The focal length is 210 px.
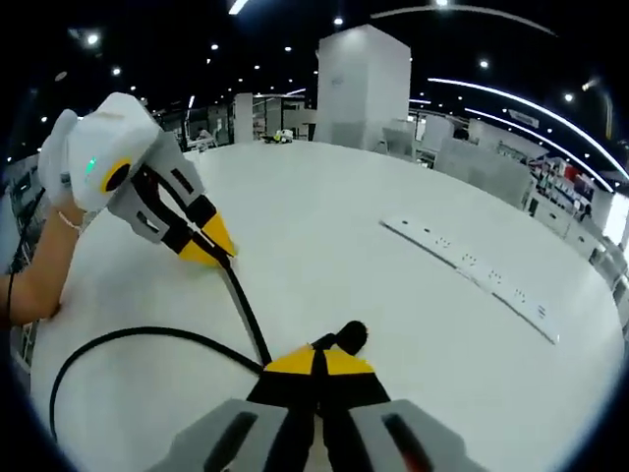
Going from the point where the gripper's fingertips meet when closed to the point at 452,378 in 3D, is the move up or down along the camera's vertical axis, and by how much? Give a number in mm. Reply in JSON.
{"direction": "down", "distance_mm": 29}

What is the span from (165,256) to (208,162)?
69.5 centimetres

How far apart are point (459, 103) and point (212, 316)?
6.073 metres

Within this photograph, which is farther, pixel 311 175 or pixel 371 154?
pixel 371 154

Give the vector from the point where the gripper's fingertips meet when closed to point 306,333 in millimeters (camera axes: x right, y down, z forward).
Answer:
(-19, 1, 6)

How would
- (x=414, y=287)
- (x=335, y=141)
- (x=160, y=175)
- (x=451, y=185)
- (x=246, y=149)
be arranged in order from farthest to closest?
(x=335, y=141) > (x=246, y=149) > (x=451, y=185) > (x=414, y=287) > (x=160, y=175)

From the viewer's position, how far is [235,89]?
436.9 centimetres

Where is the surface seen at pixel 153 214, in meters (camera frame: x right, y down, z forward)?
(-0.134, -0.030, 0.129)

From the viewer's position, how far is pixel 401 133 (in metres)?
1.868

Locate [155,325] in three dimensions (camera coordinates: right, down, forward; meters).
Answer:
(-0.131, 0.061, 0.122)

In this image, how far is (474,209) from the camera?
35.5 centimetres

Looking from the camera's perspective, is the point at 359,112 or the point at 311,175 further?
the point at 359,112

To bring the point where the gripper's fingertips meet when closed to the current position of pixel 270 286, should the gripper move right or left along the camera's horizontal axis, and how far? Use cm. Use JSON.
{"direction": "left", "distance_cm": 5.0}

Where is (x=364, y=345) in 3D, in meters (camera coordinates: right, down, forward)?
(0.031, 0.063, 0.125)

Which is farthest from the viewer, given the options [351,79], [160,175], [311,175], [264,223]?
[351,79]

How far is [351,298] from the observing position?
16.1 cm

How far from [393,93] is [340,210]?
9.889ft

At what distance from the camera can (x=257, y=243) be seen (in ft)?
0.733

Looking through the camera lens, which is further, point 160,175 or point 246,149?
point 246,149

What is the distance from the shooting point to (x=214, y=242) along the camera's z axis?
0.544 feet

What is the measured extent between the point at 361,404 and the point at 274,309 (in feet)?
0.350

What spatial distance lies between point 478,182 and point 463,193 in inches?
12.22

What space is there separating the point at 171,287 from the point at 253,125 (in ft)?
22.683

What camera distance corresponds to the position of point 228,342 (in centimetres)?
12.2

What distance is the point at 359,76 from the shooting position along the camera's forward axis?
6.205ft

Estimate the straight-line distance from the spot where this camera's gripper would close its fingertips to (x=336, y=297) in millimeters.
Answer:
39

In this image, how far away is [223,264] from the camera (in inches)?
6.83
